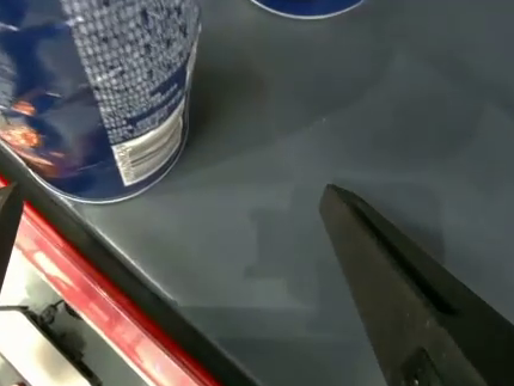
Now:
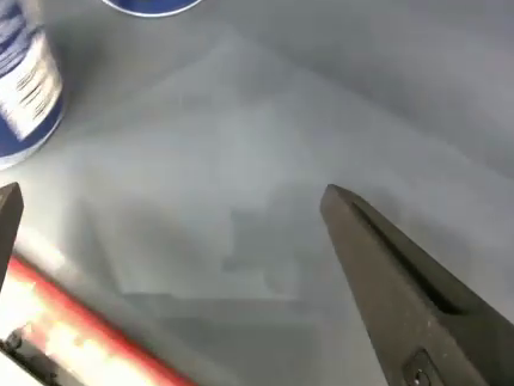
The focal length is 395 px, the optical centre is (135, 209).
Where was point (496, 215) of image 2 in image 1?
out of view
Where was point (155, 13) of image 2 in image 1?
[306, 15]
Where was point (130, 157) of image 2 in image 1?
[265, 187]
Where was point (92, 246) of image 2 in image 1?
[214, 288]
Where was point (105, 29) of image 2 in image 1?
[245, 29]
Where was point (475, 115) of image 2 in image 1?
out of view
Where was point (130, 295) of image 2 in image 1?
[255, 352]
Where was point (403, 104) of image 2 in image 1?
out of view
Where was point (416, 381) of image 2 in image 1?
on the gripper
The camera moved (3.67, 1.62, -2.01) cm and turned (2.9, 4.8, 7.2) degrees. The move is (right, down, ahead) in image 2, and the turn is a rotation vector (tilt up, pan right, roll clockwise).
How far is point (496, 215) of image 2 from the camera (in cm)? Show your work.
In image 1: out of view, so can't triangulate
Depth by eye ≈ 15.7 cm
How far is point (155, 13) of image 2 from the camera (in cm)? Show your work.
In image 1: (306, 15)
Lens distortion: small
Corrected for the turn = (306, 15) rotated by (-2.9, -4.8, -7.2) degrees = (242, 28)
Shift in x = 242 - 155 = 87 px
Pixels from centre = 242 - 135 = 107 px
Depth = (focal length × move right - pixels from centre × move ahead) / shift = (395 × 3.67 - 107 × (-2.01)) / 87 = (1449.65 - (-215.07)) / 87 = 1664.72 / 87 = 19.1 cm
